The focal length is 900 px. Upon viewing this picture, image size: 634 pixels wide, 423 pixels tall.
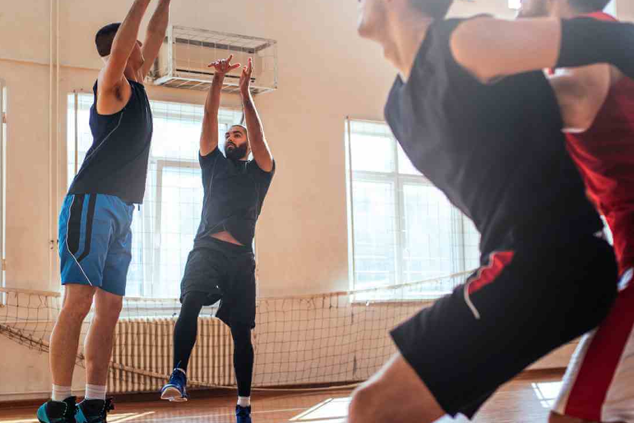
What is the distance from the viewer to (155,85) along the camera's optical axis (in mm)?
7041

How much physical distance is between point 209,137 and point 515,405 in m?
2.69

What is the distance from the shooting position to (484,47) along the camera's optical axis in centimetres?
137

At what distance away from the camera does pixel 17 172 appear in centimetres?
631

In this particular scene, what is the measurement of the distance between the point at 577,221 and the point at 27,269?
5.46 metres

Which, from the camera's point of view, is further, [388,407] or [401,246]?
[401,246]

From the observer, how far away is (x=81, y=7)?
6.64 metres

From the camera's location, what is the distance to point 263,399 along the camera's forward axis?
6.54 m

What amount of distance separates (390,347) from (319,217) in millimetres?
1288

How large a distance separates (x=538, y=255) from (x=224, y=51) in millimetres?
6055

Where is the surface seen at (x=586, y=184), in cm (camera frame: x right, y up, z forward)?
(51, 5, 176)

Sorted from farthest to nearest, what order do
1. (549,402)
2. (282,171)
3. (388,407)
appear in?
(282,171)
(549,402)
(388,407)

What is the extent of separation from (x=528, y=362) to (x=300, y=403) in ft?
16.5

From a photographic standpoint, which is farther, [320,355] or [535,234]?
[320,355]

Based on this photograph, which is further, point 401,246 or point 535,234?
point 401,246

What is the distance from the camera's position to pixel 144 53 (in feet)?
11.2

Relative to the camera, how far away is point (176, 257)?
705 centimetres

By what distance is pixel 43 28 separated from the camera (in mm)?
6483

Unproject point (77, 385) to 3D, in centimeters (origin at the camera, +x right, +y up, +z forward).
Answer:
(-167, -122, 618)

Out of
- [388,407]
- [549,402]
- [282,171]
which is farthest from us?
[282,171]

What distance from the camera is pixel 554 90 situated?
4.98ft

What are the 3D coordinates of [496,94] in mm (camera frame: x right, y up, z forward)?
(276, 181, 1419)

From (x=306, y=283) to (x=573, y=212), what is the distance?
6.18 meters
